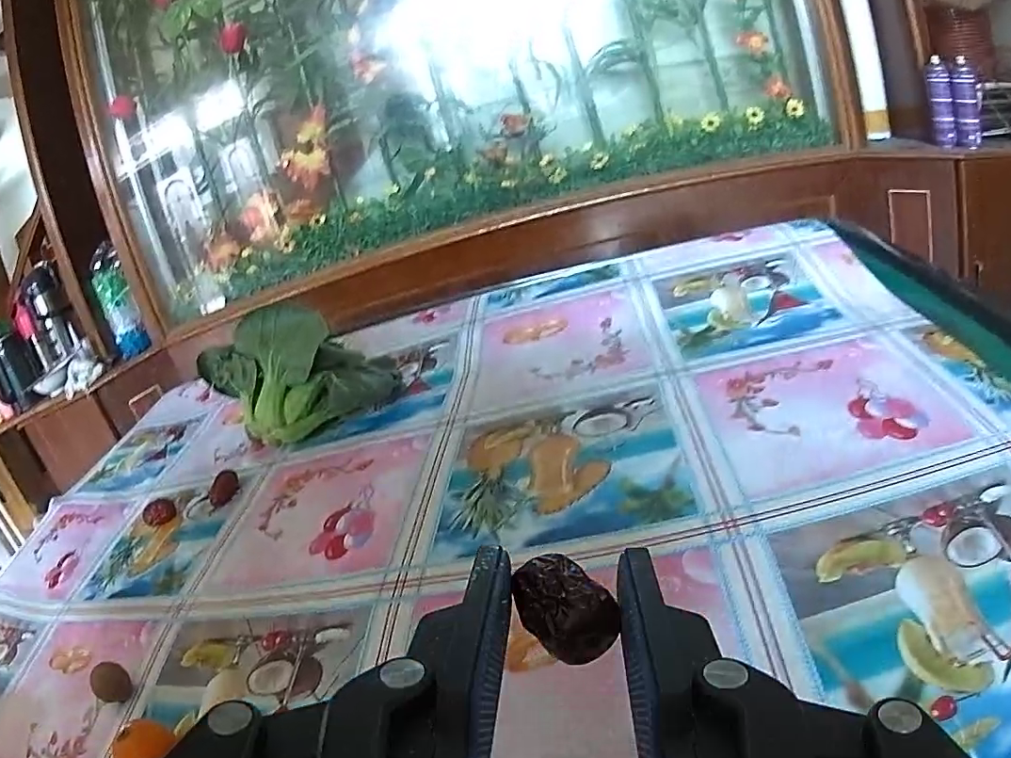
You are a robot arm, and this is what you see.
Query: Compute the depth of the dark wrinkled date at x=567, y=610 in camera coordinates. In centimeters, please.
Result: 11
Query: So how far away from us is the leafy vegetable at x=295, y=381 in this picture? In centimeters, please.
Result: 39
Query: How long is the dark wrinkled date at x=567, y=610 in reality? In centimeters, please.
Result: 3
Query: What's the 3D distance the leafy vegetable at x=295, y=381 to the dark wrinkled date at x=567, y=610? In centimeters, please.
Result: 35
